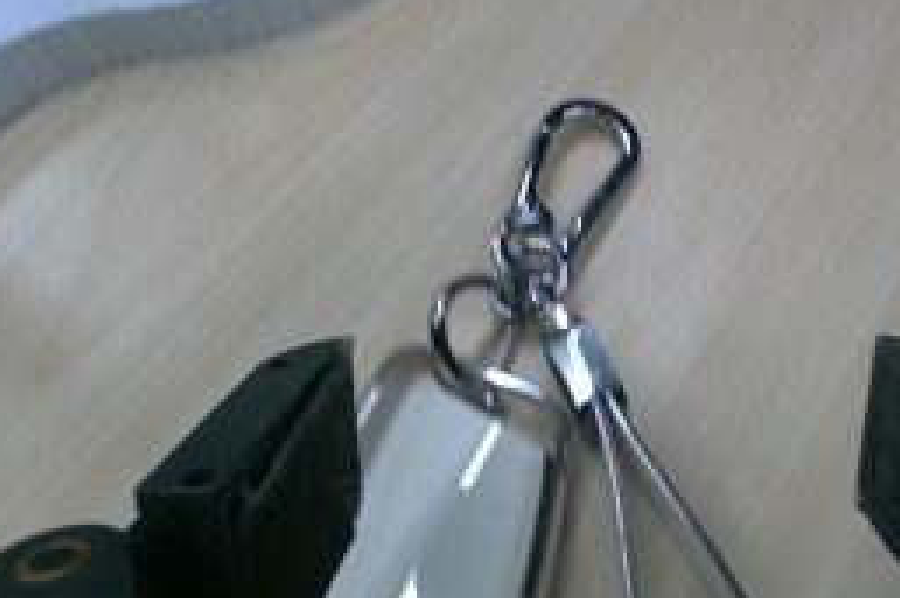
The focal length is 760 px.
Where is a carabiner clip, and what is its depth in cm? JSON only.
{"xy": [534, 253], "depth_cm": 14.6}
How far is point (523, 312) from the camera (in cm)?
14.3
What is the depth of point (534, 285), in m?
0.142
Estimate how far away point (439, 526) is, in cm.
12.3
